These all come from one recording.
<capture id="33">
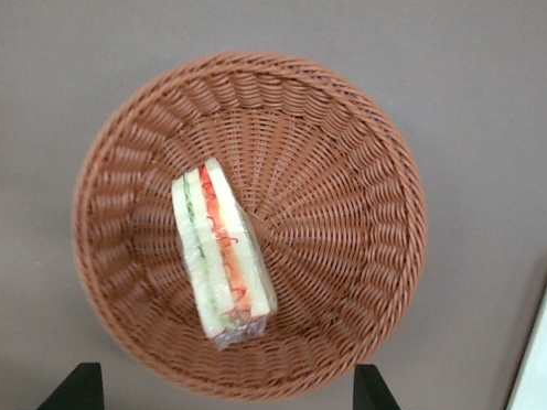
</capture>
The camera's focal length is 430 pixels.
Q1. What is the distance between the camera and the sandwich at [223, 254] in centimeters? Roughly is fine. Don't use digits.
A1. thirty-one centimetres

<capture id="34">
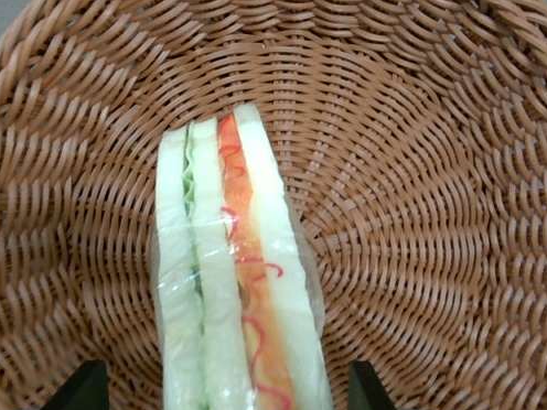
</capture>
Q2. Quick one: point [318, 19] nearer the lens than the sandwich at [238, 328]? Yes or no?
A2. no

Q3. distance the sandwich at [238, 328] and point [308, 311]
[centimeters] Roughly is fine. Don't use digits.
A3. two centimetres

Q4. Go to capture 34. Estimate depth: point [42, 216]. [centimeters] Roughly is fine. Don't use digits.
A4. twenty centimetres

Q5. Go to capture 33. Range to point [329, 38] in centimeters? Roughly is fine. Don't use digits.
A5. thirty-nine centimetres

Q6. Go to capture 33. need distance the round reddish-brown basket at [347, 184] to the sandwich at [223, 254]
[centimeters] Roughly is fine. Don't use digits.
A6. fourteen centimetres

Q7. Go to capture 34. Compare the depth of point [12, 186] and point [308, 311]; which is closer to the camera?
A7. point [308, 311]

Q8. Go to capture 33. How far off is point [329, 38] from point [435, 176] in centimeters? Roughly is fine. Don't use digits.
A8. sixteen centimetres

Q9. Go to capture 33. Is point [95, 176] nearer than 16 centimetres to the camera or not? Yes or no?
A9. no

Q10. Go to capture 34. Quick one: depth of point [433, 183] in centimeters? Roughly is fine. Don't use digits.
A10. twenty-two centimetres

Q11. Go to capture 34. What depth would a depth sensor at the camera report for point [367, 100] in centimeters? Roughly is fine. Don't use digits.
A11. twenty-two centimetres

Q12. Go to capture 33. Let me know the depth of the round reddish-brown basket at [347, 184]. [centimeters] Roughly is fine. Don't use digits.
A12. thirty-nine centimetres

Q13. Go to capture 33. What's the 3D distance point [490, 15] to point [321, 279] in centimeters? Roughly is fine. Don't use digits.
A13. twenty-eight centimetres

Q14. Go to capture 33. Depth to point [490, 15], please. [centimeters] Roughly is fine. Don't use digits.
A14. thirty-nine centimetres

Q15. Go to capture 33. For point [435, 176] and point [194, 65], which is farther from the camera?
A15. point [435, 176]

